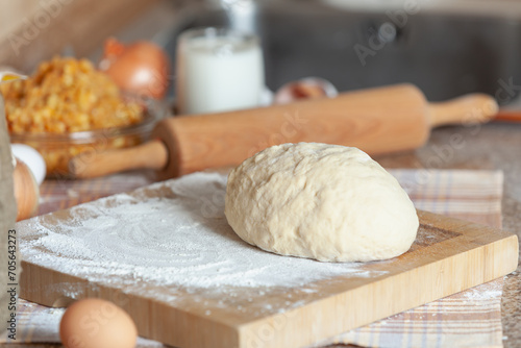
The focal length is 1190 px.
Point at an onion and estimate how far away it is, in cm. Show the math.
Location: (137, 67)
Edges: (104, 51), (168, 82)
Span in pixels = √((168 − 104)² + (82 − 51)²) = 71 px
Actual span ≈ 7.7 cm
Depth = focal length × actual span / span in pixels = 1190 × 7.7 / 71 = 129.1 cm
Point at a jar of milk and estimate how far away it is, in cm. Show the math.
Location: (218, 71)
Edges: (176, 79), (263, 63)
Span in pixels = √((263 − 176)² + (79 − 63)²) = 88 px
Actual span ≈ 8.9 cm
Depth = focal length × actual span / span in pixels = 1190 × 8.9 / 88 = 120.4 cm
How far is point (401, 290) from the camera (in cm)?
81.4
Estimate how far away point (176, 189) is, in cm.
97.5
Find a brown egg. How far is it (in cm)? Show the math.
Location: (25, 191)
Edges: (21, 160), (27, 218)
Span in pixels = √((27 − 21)² + (218 − 160)²) = 58 px
Actual span ≈ 4.6 cm
Depth = focal length × actual span / span in pixels = 1190 × 4.6 / 58 = 94.4 cm
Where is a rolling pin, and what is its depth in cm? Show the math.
Location: (291, 125)
Edges: (69, 163), (494, 100)
Span in pixels = √((494 − 69)² + (163 − 100)²) = 430 px
Actual span ≈ 40.3 cm
Depth = focal length × actual span / span in pixels = 1190 × 40.3 / 430 = 111.5 cm
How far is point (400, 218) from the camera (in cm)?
83.4
